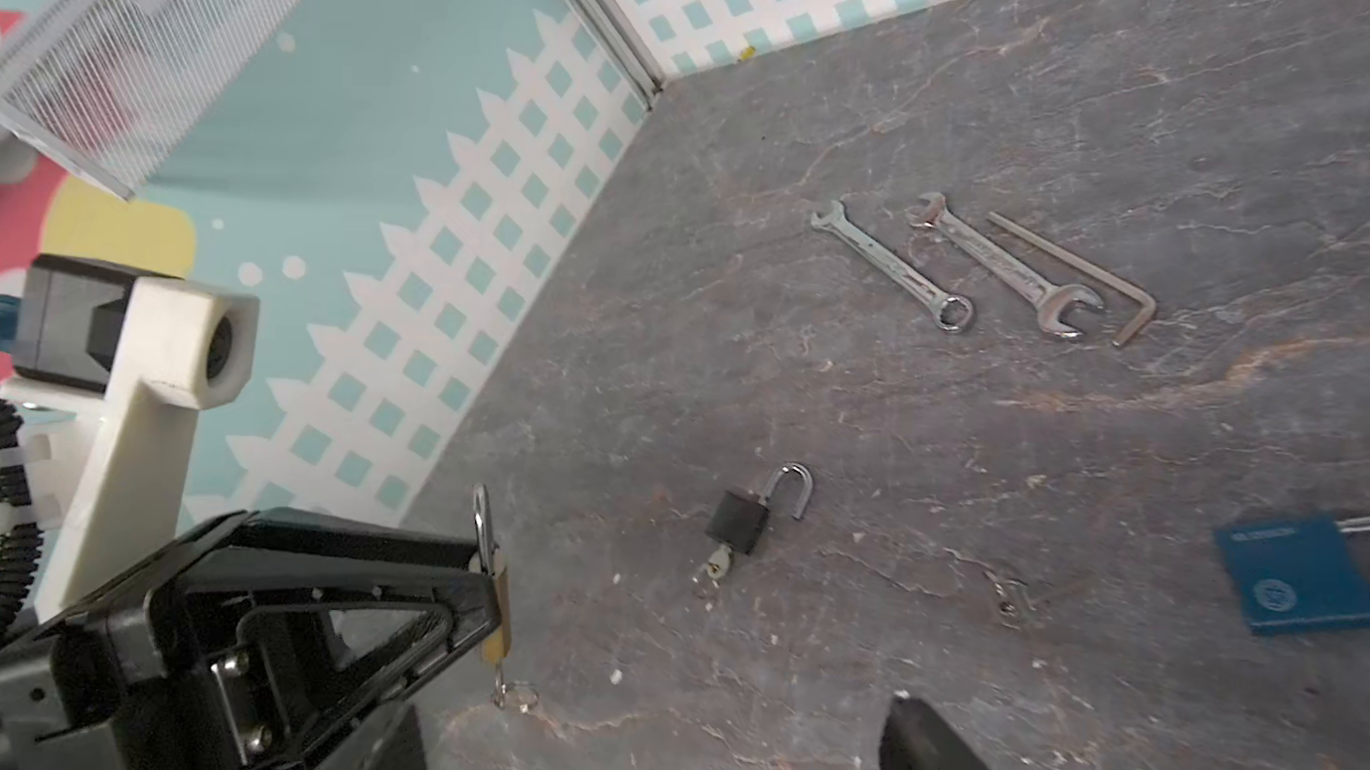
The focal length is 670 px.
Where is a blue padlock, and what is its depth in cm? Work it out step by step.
Pixel: (1289, 558)
Endpoints: (1344, 519), (1353, 627)
Size in the image = √((1353 − 1344)² + (627 − 519)²) = 108 px
True size ≈ 3.7 cm
Depth = focal length × true size ÷ size in the image = 670 × 3.7 ÷ 108 = 23.0 cm
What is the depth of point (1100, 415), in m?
0.314
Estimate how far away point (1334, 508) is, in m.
0.248
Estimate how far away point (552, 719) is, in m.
0.416
